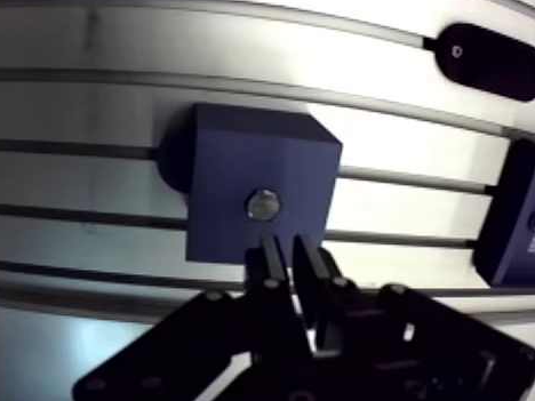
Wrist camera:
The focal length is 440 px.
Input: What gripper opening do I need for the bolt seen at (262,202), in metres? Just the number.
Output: 0.017
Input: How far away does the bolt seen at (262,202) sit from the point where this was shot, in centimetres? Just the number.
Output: 22.4
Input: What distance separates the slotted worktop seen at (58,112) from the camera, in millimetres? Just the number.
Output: 272
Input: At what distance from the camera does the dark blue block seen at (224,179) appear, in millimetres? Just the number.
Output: 220
